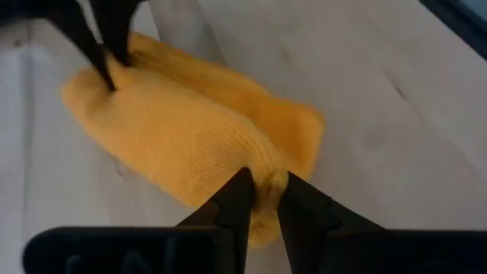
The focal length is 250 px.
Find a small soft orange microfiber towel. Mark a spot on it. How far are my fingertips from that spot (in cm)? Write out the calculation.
Where the fingertips would meet: pixel (268, 182), depth ≈ 11.0 cm
Small soft orange microfiber towel: pixel (192, 124), depth ≈ 12.4 cm
Ahead = object depth - fingertip depth = 12.4 - 11.0 = 1.4 cm
Right of the fingertips ≈ -3.7 cm
Down from the fingertips ≈ -2.7 cm
Straight-line distance = √(ahead² + right² + down²) = √(1.4² + (-3.7)² + (-2.7)²) = 4.8 cm
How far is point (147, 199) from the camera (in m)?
0.153
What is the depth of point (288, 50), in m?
0.174
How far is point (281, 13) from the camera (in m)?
0.188
